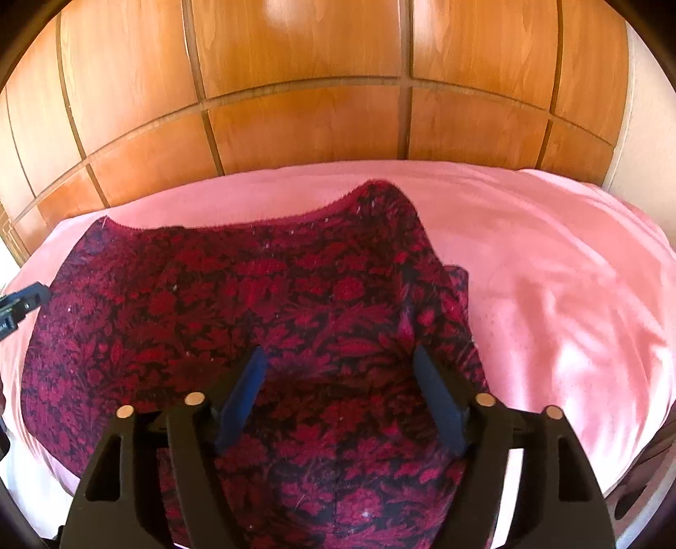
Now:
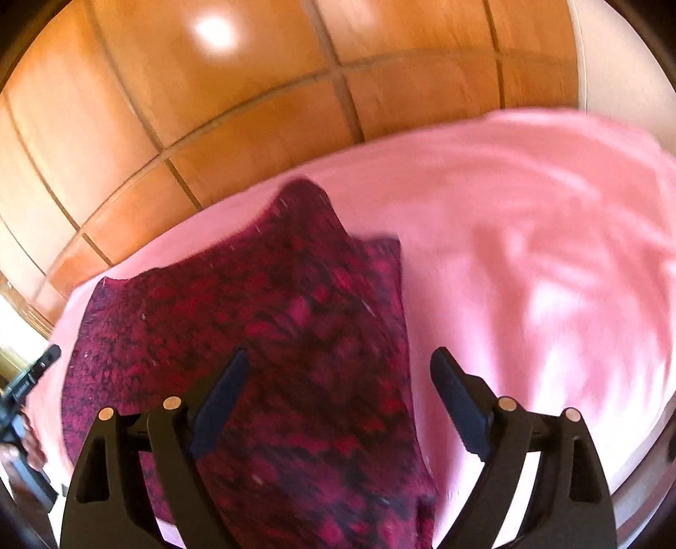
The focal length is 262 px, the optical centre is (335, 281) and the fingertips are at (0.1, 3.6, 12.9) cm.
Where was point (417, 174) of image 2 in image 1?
[469, 210]
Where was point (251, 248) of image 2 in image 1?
[320, 239]
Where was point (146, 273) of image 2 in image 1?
[169, 229]
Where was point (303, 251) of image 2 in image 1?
[404, 263]
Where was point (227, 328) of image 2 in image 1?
[303, 331]
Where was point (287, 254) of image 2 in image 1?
[375, 261]
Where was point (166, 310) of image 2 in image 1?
[209, 287]
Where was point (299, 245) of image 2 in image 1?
[400, 254]
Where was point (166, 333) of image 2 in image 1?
[208, 318]
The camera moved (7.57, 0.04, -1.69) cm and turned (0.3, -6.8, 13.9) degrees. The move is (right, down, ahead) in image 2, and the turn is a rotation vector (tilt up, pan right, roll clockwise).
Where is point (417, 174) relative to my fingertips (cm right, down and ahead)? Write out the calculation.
In image 1: (469, 210)
Lens distortion: too large to triangulate
Depth by eye ≈ 29.7 cm
Right of the camera ≈ 10.3 cm
Down from the camera ≈ -13.5 cm
From the fingertips = (right, down, depth) − fingertips = (10.3, -13.5, 29.7) − (0.1, 3.6, 12.9) = (10.2, -17.1, 16.8) cm
Would the fingertips close on that exact spot? no
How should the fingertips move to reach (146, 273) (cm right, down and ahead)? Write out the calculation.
In image 1: (169, 229)
Lens distortion: too large to triangulate
Depth by eye ≈ 23.6 cm
Right of the camera ≈ -21.1 cm
Down from the camera ≈ -0.9 cm
From the fingertips = (right, down, depth) − fingertips = (-21.1, -0.9, 23.6) − (0.1, 3.6, 12.9) = (-21.2, -4.5, 10.7) cm
Would the fingertips close on that exact spot? no
